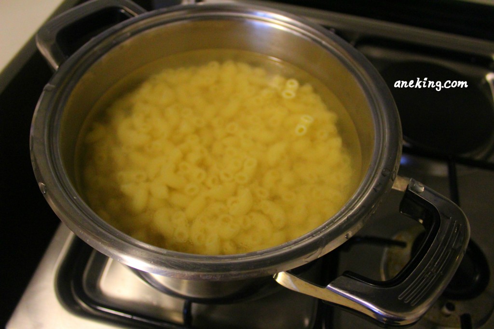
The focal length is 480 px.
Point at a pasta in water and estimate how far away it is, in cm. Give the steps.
Pixel: (217, 161)
Edges: (82, 163), (351, 157)
Apparent span = √((351 - 82)² + (163 - 157)²) = 269 px
Real span ≈ 20.5 cm
Depth = focal length × real span / apparent span = 480 × 20.5 / 269 = 36.6 cm
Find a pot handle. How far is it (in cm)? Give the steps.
Pixel: (413, 275)
Edges: (345, 308), (465, 217)
Apparent span = √((465 - 345)² + (308 - 217)²) = 151 px
Real span ≈ 8.6 cm
Depth = focal length × real span / apparent span = 480 × 8.6 / 151 = 27.3 cm
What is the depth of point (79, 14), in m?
0.35
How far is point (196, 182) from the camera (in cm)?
35.3
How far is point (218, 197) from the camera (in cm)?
34.6
